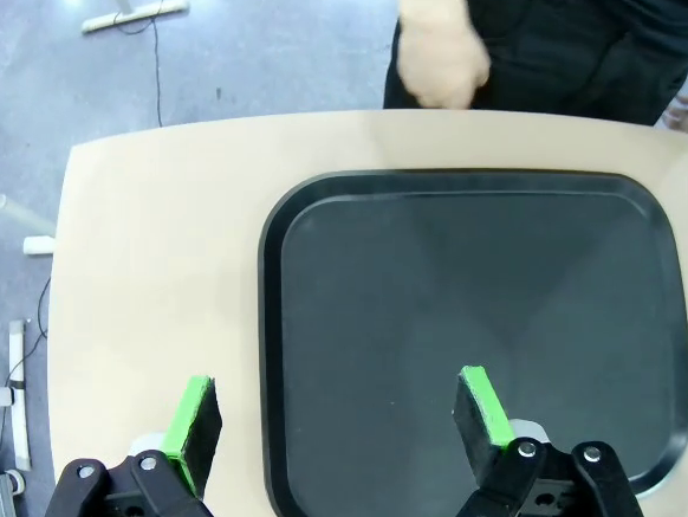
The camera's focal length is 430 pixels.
Depth to the spot at (51, 193), please. (in cm)
127.6 centimetres
For the log: distance between the spot at (45, 182) and the spot at (149, 457)? (in cm)
162.7 centimetres
Can you estimate how far the spot at (226, 176) is from the spot at (34, 303)? (in cm)
127.8 centimetres
Give the depth of the spot at (149, 457) relative to the camera. (in cm)
8.9 centimetres
what is distance of the spot at (34, 303) to the camera
(in cm)
115.8 centimetres
Estimate how far from the lens the spot at (18, 395) is. (in cm)
105.5 centimetres
The spot at (45, 182) and the spot at (226, 176): which is further from the camera?
The spot at (45, 182)
depth of the spot at (647, 14)
(in cm)
26.5 centimetres
